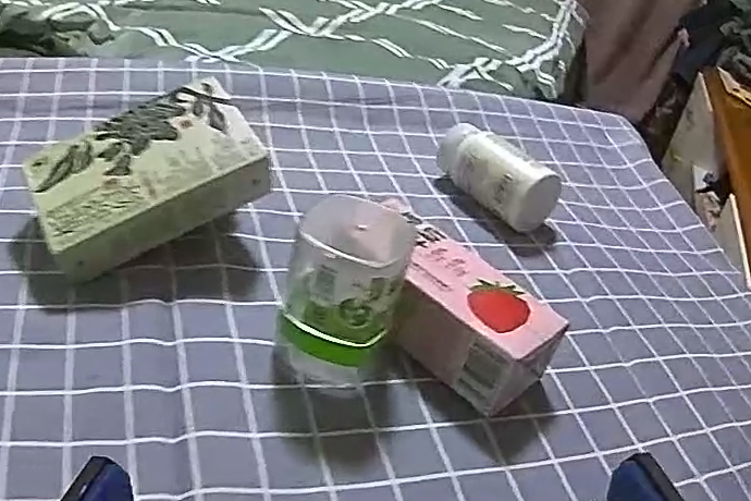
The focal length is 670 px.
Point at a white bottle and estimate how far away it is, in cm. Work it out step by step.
Pixel: (500, 178)
Edge pixels: (440, 139), (551, 213)
Apparent size = sqrt((551 - 440)^2 + (213 - 139)^2) = 133 px
Physical size: about 9.2 cm
Depth = focal length * physical size / apparent size = 670 * 9.2 / 133 = 46.3 cm
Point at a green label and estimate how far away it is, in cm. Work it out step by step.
Pixel: (347, 290)
Edge pixels: (287, 301), (389, 327)
Apparent size = sqrt((389 - 287)^2 + (327 - 301)^2) = 105 px
Physical size: about 4.4 cm
Depth = focal length * physical size / apparent size = 670 * 4.4 / 105 = 28.1 cm
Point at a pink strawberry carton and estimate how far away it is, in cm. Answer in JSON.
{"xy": [477, 326], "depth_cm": 29.0}
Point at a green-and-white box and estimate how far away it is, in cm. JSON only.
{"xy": [146, 184], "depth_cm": 31.2}
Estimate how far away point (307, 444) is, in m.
0.271
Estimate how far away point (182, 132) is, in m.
0.330
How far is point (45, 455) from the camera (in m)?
0.235
